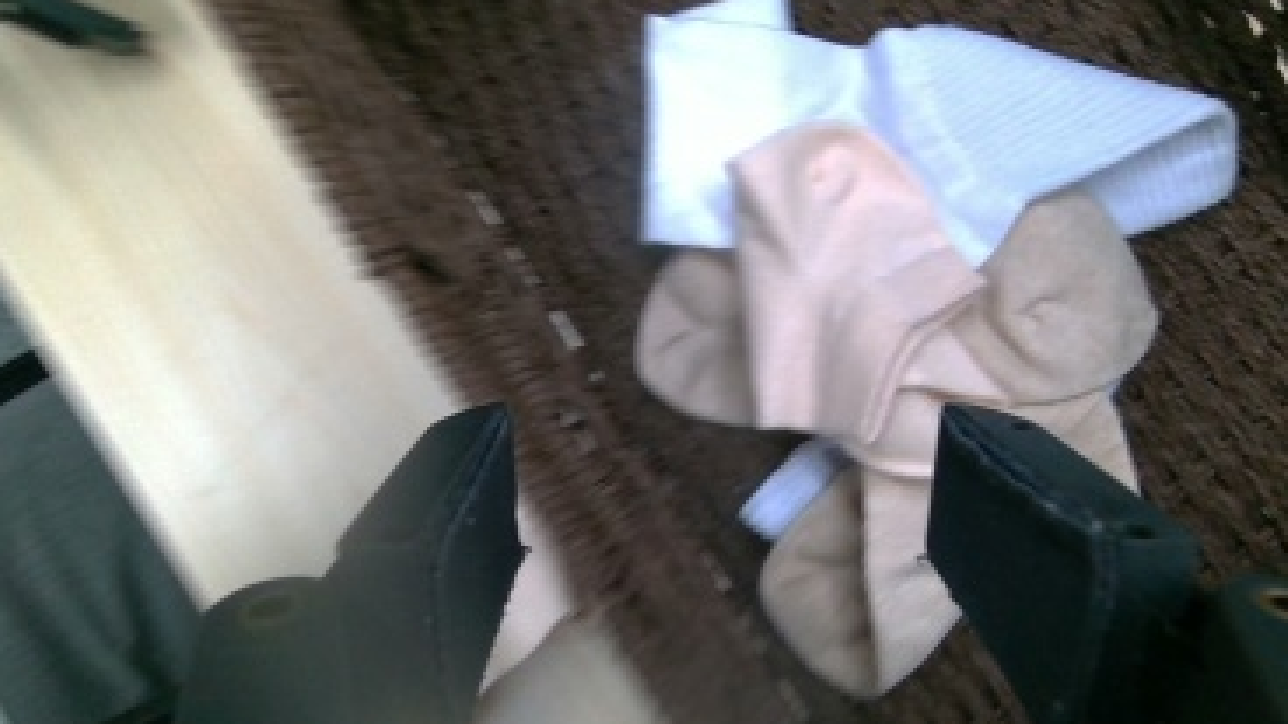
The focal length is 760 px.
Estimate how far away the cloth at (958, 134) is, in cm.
23.8
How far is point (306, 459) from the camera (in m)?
0.281
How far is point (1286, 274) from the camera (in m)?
0.248
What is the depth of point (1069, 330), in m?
0.223
